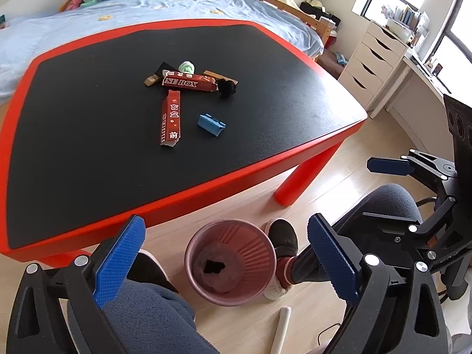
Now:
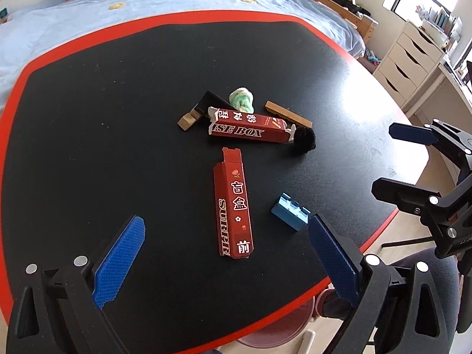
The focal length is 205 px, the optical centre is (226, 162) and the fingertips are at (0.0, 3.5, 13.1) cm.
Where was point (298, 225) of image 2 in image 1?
[216, 131]
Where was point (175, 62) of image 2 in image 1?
[147, 52]
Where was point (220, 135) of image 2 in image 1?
[169, 86]
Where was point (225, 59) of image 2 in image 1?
[182, 49]
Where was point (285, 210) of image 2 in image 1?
[205, 121]
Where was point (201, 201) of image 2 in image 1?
[153, 122]
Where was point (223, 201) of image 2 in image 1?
[164, 115]
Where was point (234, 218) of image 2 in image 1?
[169, 120]
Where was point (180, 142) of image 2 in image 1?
[145, 93]
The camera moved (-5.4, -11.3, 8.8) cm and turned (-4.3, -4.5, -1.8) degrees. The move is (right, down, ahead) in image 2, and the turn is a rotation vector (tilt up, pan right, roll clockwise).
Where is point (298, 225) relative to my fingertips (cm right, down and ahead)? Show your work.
In image 1: (216, 131)
Lens distortion: small
Corrected for the turn = (216, 131) rotated by (4.3, 4.5, 1.8) degrees = (233, 115)
Disparity in y = 115 − 225 = -110 px
Pixels from centre = 115 − 162 = -47 px
Depth = (focal length × move down − pixels from centre × move ahead) / disparity = (205 × (-11.3) − (-47) × 8.8) / (-110) = (-2316.5 − (-413.6)) / (-110) = -1902.9 / (-110) = 17.3 cm
Right of the camera ≈ 6.6 cm
Down from the camera ≈ 5.8 cm
Offset = (right, down, depth) − fingertips = (6.6, 5.8, 17.3) − (0.0, 3.5, 13.1) = (6.6, 2.3, 4.2) cm
Between the fingers? no
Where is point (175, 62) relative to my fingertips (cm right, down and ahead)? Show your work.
In image 1: (147, 52)
Lens distortion: too large to triangulate
Depth ≈ 25.9 cm
Right of the camera ≈ -7.3 cm
Down from the camera ≈ -14.1 cm
Offset = (right, down, depth) − fingertips = (-7.3, -14.1, 25.9) − (0.0, 3.5, 13.1) = (-7.3, -17.6, 12.8) cm
Between the fingers? no
